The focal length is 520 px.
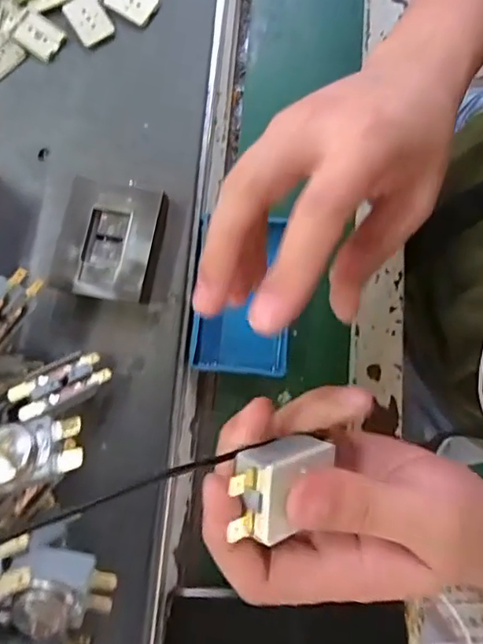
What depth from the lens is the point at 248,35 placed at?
0.416 metres

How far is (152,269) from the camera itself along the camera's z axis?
37.2 centimetres

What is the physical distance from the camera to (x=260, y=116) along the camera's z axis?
0.427 meters

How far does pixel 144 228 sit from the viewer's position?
36.0 cm

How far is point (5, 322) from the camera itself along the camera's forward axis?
334 millimetres

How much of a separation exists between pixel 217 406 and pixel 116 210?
6.60 inches

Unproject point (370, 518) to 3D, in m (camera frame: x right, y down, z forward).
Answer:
(0.048, 0.065, 0.219)

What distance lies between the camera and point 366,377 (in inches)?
16.49

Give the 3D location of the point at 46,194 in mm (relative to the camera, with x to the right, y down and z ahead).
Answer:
(-149, -106, 390)

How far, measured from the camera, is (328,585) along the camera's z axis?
22.4 cm

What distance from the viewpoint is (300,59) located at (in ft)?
1.373

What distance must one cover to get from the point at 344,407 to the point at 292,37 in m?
0.339

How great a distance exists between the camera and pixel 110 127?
0.380 m

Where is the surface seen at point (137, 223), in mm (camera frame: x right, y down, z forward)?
(-72, -76, 359)
